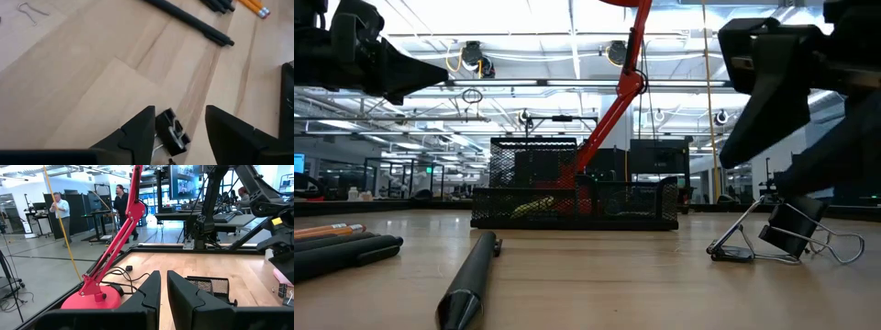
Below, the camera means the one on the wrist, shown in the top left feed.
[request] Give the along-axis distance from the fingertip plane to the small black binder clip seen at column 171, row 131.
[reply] 2.1 cm
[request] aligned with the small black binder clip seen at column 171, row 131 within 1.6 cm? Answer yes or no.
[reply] no
